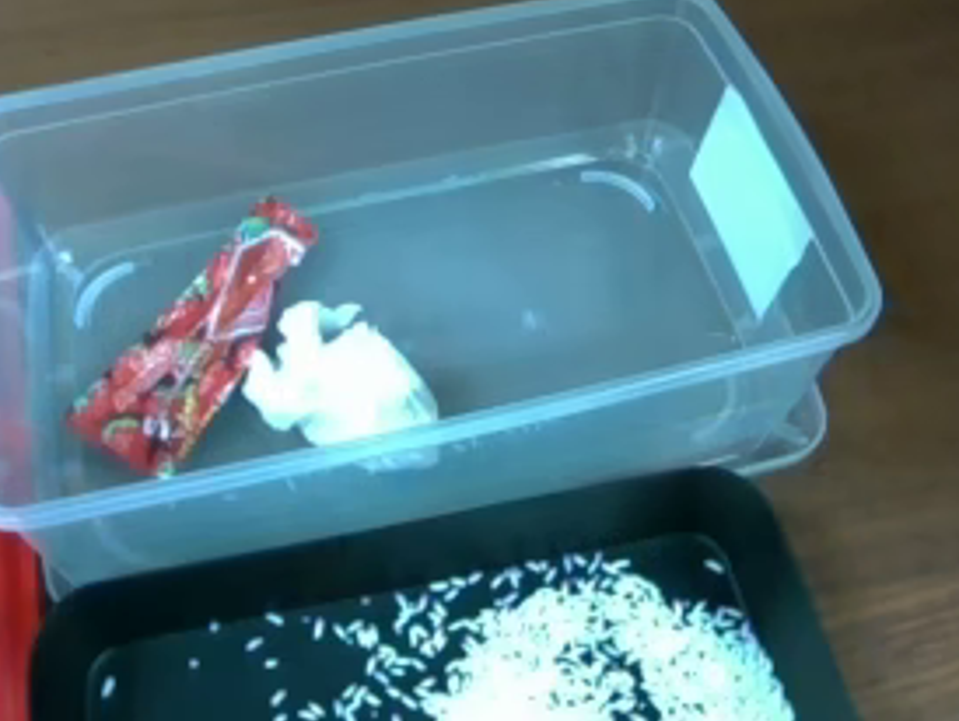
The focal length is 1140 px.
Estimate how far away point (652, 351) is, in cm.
48.8
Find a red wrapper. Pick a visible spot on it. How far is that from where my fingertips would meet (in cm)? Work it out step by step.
Where the fingertips would meet: at (424, 679), depth ≈ 9.5 cm
Red wrapper: at (145, 411), depth ≈ 45.7 cm
Forward = object depth − fingertip depth = 45.7 − 9.5 = 36.2 cm
Right of the fingertips ≈ -11.3 cm
Down from the fingertips ≈ 2.5 cm
Distance = √(forward² + right² + down²) = √(36.2² + (-11.3)² + 2.5²) = 38.0 cm
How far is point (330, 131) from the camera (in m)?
0.493
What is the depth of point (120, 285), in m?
0.508
